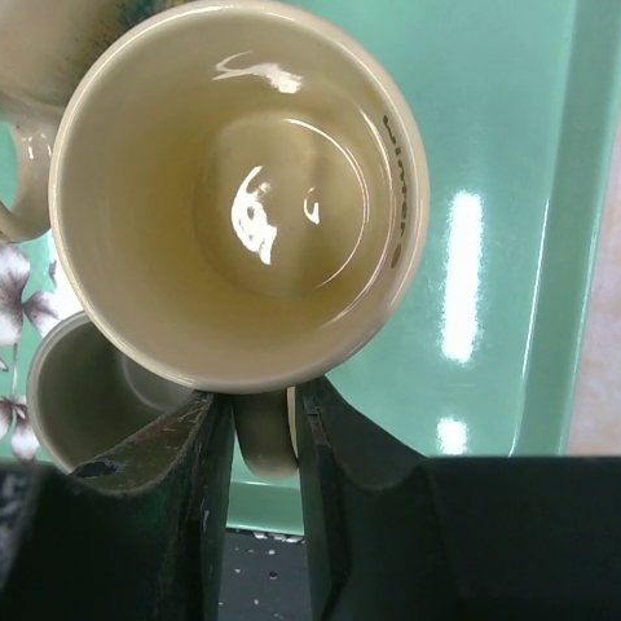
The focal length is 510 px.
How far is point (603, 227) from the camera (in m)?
0.188
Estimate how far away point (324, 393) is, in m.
0.121
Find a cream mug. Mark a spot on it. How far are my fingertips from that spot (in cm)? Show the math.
Where the fingertips would meet: at (267, 383), depth ≈ 14.9 cm
Cream mug: at (238, 194), depth ≈ 13.8 cm
Ahead = object depth - fingertip depth = 13.8 - 14.9 = -1.1 cm
Right of the fingertips ≈ -0.8 cm
Down from the fingertips ≈ -5.3 cm
Straight-line distance = √(ahead² + right² + down²) = √((-1.1)² + (-0.8)² + (-5.3)²) = 5.5 cm
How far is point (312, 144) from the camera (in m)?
0.132
